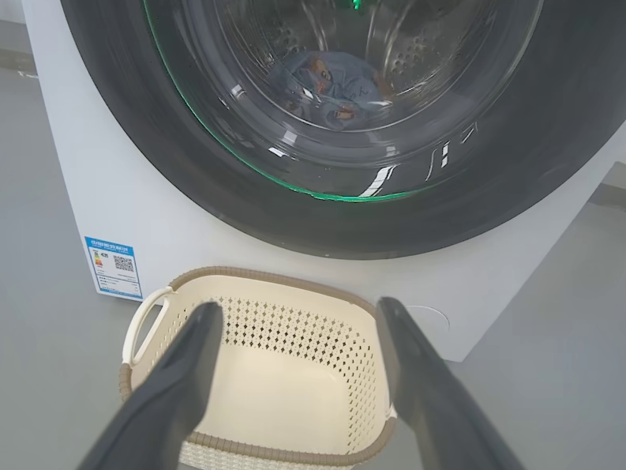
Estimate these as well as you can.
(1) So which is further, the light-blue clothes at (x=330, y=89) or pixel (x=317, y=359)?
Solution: Pixel (x=317, y=359)
